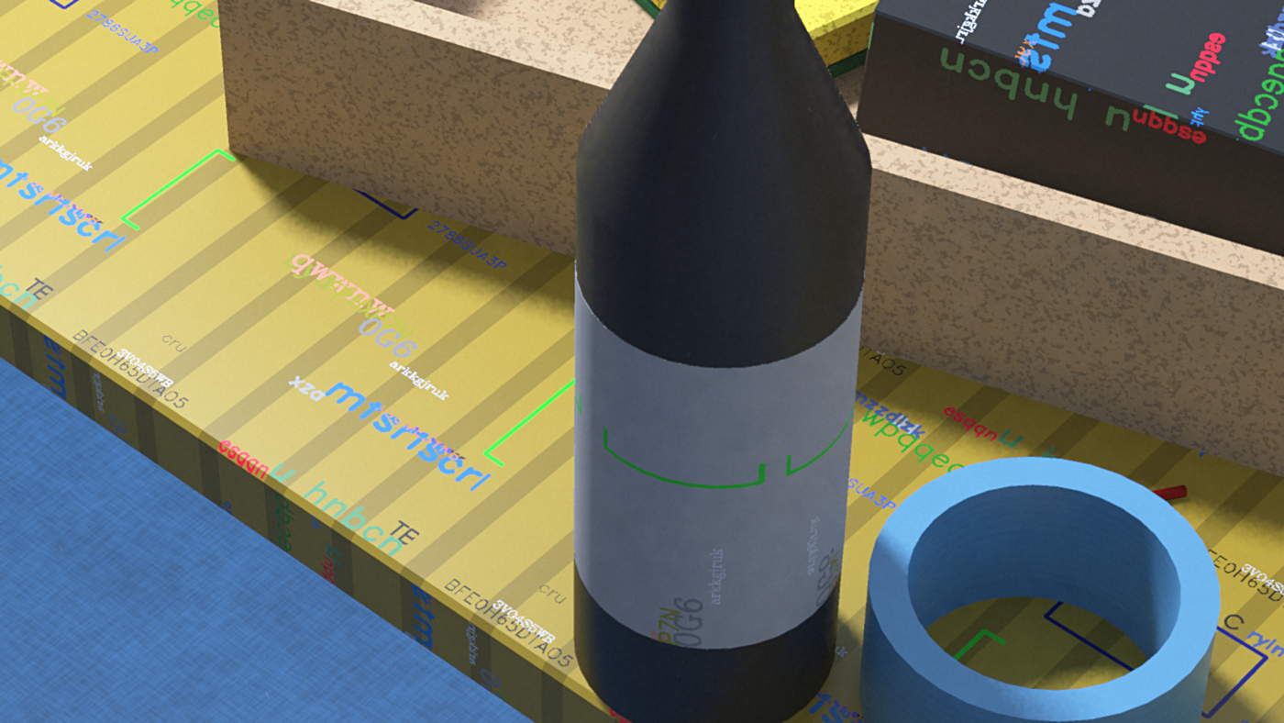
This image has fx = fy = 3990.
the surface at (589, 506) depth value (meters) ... 1.089
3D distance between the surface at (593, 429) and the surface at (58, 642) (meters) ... 1.364
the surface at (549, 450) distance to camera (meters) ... 1.206
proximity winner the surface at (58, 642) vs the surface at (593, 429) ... surface at (593, 429)
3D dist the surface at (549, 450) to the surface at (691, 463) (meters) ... 0.164
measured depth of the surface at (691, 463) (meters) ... 1.047
